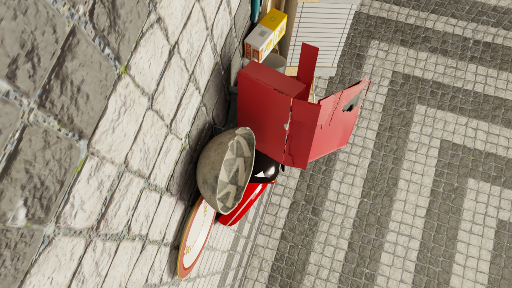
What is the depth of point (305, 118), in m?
0.711
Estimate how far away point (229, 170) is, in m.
0.706
